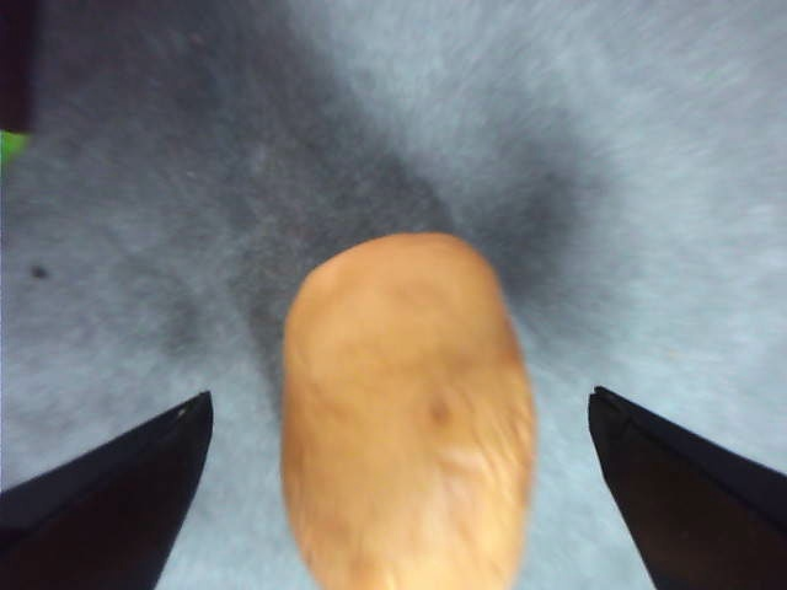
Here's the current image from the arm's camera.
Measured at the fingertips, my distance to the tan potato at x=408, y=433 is 2.5 centimetres.
